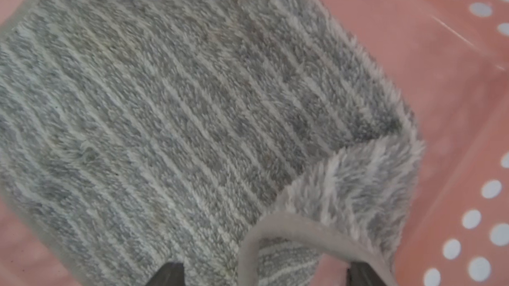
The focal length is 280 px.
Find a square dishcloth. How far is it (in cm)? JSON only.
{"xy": [158, 84], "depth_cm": 13.8}
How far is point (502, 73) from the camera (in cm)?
14.1
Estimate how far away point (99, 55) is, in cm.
13.7
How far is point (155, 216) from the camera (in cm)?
13.9
